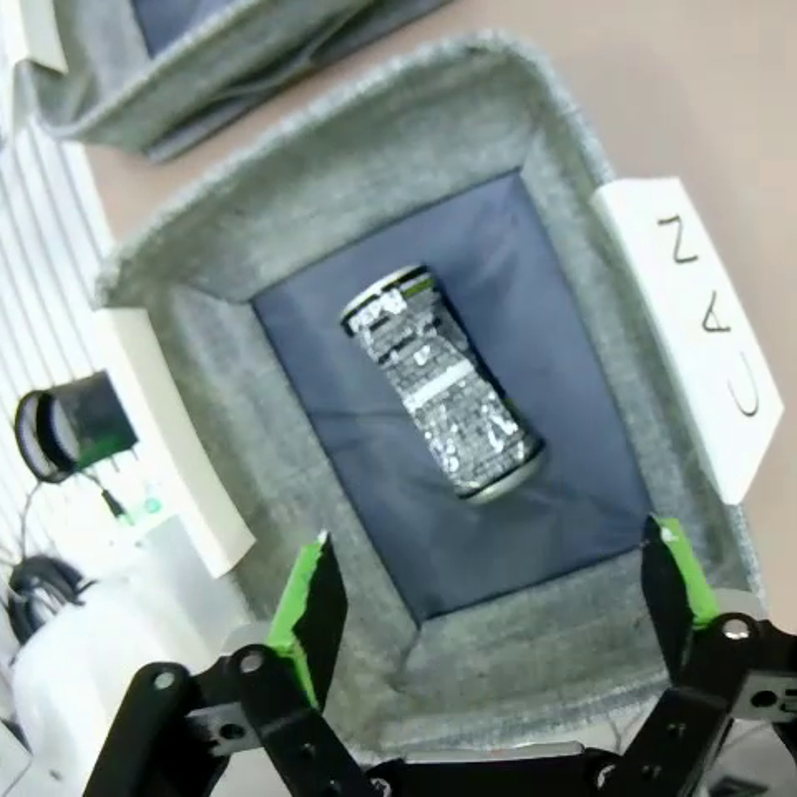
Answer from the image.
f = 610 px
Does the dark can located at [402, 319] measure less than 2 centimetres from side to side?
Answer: nope
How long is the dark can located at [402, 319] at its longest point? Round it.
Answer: 11 centimetres
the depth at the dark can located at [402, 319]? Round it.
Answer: 27 centimetres
